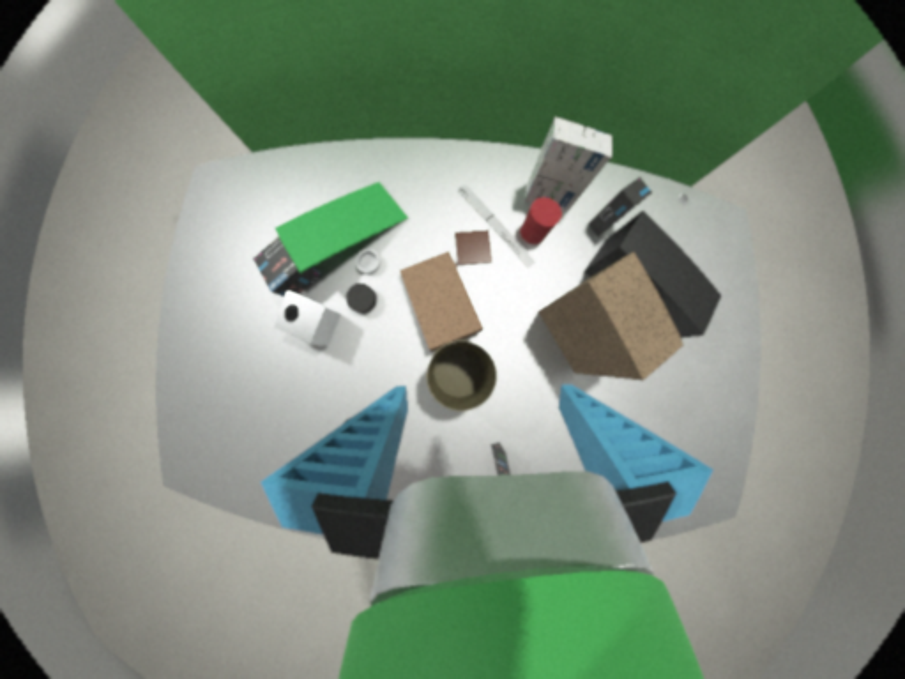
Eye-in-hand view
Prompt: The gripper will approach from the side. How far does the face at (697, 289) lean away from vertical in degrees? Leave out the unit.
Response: 90

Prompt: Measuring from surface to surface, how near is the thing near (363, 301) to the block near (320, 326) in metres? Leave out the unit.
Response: 0.02

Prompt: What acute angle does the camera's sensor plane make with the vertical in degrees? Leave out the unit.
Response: 87

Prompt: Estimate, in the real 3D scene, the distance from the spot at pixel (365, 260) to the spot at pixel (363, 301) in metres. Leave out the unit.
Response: 0.07

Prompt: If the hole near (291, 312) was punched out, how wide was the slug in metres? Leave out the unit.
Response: 0.03

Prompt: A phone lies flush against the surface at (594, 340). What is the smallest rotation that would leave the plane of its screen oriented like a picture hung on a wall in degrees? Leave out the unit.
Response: 0

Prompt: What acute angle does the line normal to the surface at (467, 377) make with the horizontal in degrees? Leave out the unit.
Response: 90

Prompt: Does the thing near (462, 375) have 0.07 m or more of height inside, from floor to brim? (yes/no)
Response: yes

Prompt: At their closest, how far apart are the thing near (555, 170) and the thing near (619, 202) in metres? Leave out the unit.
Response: 0.04

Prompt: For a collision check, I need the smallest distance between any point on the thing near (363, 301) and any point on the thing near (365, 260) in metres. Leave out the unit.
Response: 0.02

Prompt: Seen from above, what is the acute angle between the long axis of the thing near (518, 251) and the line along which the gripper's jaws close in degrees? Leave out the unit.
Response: 51

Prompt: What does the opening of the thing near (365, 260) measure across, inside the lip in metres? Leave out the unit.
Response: 0.03

